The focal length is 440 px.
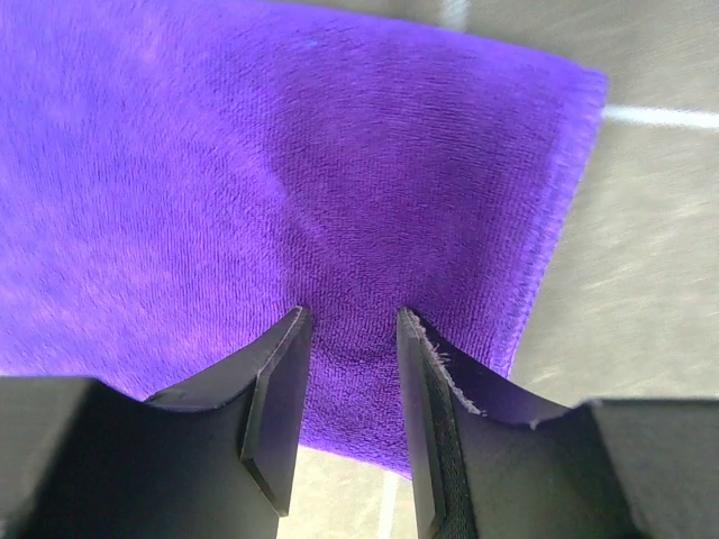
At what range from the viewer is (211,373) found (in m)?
0.086

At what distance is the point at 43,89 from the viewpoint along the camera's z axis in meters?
0.147

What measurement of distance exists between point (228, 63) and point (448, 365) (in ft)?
0.353

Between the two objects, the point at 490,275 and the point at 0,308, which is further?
the point at 0,308

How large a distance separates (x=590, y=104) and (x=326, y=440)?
14.4 centimetres

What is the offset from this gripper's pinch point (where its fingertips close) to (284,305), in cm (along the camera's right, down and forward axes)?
(-2.4, -0.5, 0.8)

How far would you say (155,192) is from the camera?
0.502 feet

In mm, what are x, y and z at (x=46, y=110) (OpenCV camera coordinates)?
(-108, -54, 149)

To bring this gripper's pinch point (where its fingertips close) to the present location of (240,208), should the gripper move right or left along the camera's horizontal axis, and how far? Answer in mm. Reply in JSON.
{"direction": "left", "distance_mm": 38}

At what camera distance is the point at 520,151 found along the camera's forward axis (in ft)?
0.407

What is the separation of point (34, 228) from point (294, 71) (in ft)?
0.398

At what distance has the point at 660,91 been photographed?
11.4cm

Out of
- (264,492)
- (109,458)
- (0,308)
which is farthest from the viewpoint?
(0,308)

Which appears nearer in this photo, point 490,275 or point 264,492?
point 264,492

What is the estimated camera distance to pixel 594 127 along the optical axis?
0.117 meters

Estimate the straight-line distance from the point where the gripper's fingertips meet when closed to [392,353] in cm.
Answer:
1.9

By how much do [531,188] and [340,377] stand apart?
9.2cm

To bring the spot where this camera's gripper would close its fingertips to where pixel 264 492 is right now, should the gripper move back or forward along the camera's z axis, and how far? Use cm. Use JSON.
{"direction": "back", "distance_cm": 6.6}

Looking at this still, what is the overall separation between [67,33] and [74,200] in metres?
0.056

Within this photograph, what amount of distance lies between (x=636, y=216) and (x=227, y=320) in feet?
0.459

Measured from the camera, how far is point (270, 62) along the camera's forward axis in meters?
0.129

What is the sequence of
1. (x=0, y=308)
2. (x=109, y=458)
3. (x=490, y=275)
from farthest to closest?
(x=0, y=308) → (x=490, y=275) → (x=109, y=458)

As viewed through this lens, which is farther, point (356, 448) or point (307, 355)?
point (356, 448)

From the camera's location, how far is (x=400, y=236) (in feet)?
0.462

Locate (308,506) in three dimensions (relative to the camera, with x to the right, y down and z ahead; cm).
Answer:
(-2.5, 11.2, 20.5)

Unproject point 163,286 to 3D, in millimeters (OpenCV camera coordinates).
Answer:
(-75, 7, 166)

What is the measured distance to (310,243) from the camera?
14.6cm
